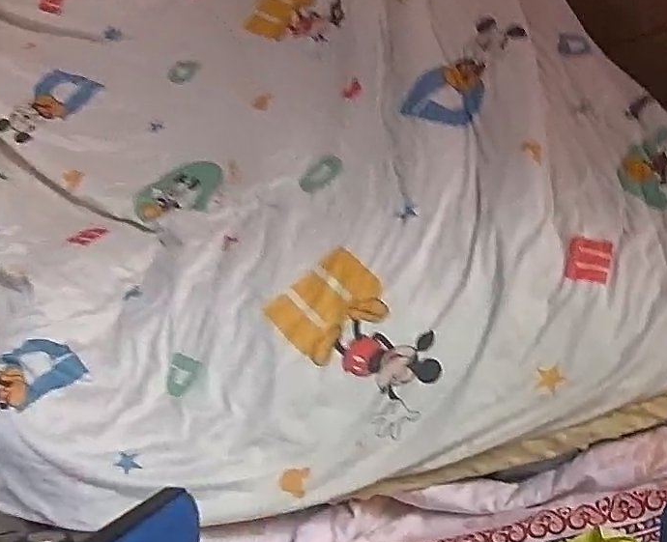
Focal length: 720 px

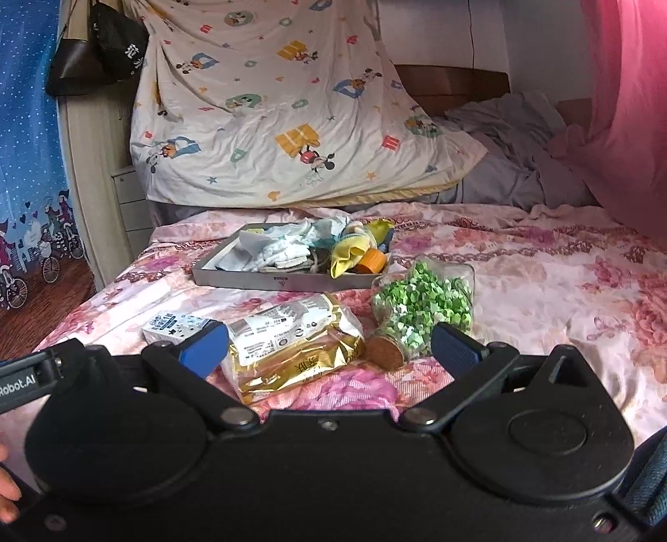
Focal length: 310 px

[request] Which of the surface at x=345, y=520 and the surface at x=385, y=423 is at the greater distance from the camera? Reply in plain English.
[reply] Comparing how far the surface at x=345, y=520 and the surface at x=385, y=423 are from the camera, the farther is the surface at x=385, y=423.
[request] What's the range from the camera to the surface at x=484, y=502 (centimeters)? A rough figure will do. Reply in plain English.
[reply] The z-distance from the camera to the surface at x=484, y=502 is 4 cm.
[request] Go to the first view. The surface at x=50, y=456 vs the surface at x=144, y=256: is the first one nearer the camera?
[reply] yes
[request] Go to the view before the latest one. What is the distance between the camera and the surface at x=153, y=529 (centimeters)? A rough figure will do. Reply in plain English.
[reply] The photo places the surface at x=153, y=529 at a depth of 11 cm.
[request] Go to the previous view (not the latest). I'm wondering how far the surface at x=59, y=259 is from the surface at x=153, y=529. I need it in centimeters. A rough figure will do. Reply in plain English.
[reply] The distance of the surface at x=153, y=529 from the surface at x=59, y=259 is about 94 cm.
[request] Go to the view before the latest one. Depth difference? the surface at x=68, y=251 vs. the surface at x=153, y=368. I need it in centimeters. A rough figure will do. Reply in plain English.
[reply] Along the optical axis, the surface at x=68, y=251 is offset behind the surface at x=153, y=368 by 19 cm.
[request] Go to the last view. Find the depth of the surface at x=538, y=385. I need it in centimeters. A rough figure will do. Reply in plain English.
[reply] From where the picture was taken, the surface at x=538, y=385 is about 6 cm away.
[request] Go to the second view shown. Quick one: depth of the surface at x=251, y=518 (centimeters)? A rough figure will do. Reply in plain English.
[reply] The distance between the lens and the surface at x=251, y=518 is 3 cm.
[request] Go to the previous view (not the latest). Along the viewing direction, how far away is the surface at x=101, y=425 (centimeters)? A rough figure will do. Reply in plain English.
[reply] The surface at x=101, y=425 is at a depth of 75 cm.
